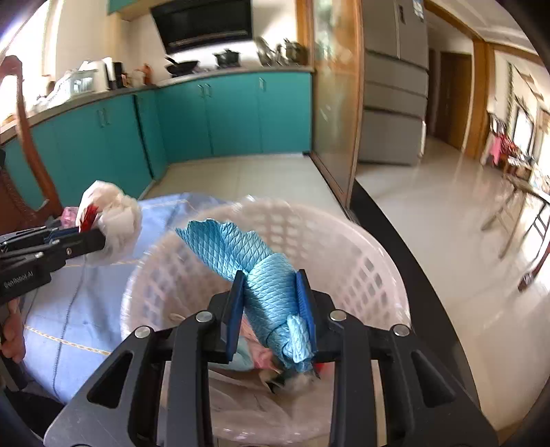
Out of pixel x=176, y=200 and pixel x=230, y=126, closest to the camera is pixel x=176, y=200.
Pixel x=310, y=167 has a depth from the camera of 1.59 meters.
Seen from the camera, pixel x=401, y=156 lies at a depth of 1.60 meters.
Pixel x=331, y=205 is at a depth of 1.17 meters.
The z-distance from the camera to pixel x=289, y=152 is 1.72 meters.
